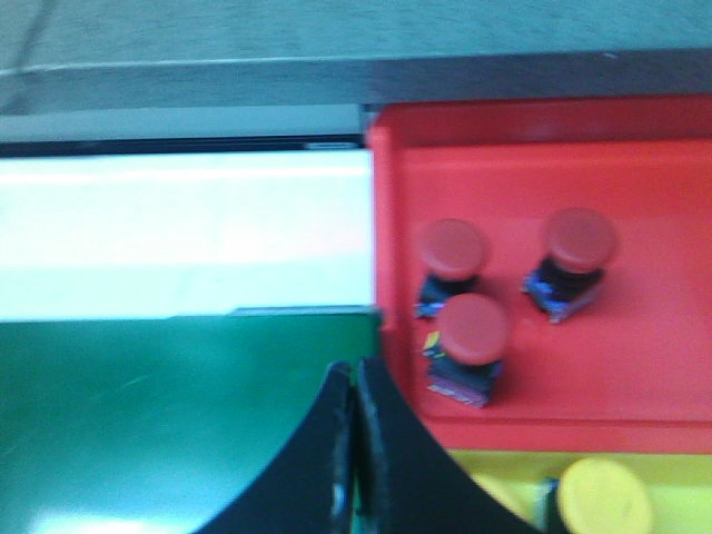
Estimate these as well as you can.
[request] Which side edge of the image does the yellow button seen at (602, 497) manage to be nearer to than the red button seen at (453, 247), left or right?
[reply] right
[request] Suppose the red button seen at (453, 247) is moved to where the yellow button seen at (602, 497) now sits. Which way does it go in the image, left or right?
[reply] right
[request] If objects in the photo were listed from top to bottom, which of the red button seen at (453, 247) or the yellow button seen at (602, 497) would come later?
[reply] the yellow button
